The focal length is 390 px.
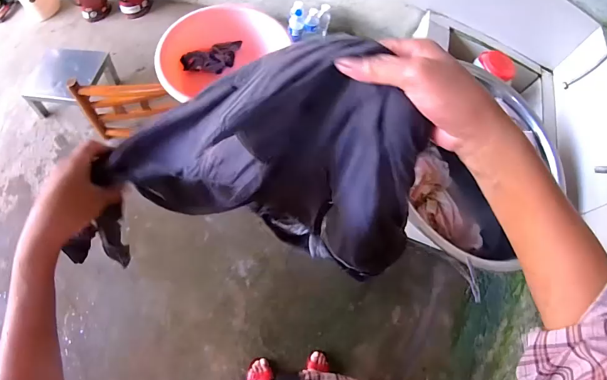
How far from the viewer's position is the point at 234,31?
119.3 centimetres

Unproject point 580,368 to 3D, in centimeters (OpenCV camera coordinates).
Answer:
(23.5, 14.1, 23.6)

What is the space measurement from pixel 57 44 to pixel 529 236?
89.83 inches

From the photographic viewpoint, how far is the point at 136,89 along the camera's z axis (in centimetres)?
124.4

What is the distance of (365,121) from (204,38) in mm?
1042

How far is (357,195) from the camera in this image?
1.195 feet

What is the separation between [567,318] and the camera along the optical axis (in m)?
0.26

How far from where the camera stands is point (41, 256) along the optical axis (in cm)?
27.8

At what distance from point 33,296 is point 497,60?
5.414 ft

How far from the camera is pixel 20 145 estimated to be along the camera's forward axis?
1.45 m

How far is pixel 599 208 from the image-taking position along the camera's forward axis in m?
0.96

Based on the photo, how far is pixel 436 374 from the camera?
1354 mm

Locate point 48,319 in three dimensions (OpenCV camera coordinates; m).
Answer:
(-0.240, 0.113, 0.288)

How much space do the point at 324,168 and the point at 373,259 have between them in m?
0.14

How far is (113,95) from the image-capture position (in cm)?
125.3

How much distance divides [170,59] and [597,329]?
3.976ft

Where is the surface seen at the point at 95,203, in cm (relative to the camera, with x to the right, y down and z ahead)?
(-21.0, 0.9, 34.9)

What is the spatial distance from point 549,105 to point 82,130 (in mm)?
2057
